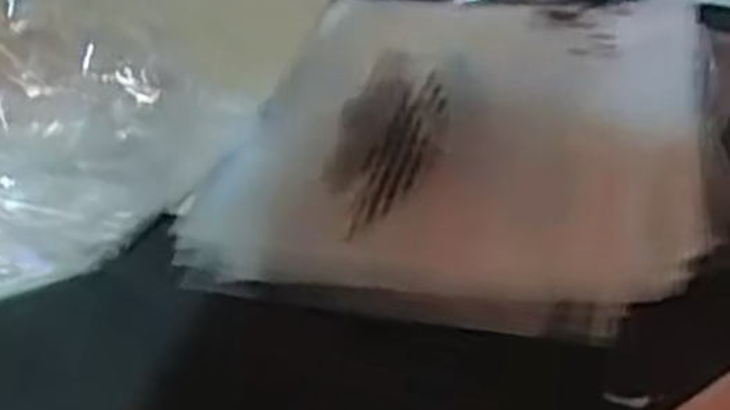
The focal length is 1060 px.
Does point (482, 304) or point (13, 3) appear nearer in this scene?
point (482, 304)

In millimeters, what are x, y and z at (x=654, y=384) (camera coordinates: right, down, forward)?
(117, 72, 423)

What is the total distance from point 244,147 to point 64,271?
0.116 meters

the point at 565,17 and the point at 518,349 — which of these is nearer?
the point at 518,349

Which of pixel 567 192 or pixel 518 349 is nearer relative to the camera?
pixel 518 349

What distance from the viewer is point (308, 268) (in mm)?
487

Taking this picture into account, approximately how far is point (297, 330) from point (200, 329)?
0.141 ft

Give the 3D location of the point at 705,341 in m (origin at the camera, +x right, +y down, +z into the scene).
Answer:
(0.139, 0.056, 0.428)

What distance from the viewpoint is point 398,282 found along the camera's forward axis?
47.0 centimetres

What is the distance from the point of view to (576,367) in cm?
42.8

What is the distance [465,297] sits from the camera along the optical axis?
0.466 m

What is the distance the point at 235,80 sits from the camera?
572mm

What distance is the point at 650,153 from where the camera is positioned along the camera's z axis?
52.5cm

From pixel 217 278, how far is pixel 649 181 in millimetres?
212

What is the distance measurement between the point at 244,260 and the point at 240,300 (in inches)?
1.12

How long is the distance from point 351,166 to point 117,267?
0.122m

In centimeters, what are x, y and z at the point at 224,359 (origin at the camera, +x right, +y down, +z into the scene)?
(-6.0, 6.6, 45.7)

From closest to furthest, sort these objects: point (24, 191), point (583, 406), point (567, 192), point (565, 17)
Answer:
point (583, 406) → point (24, 191) → point (567, 192) → point (565, 17)

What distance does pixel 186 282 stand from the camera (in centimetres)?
49.2

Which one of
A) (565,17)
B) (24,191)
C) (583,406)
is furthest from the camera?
(565,17)

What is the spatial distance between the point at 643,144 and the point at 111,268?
0.876 feet

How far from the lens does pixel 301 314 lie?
1.521 ft

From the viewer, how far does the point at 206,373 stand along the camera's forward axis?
0.457 metres
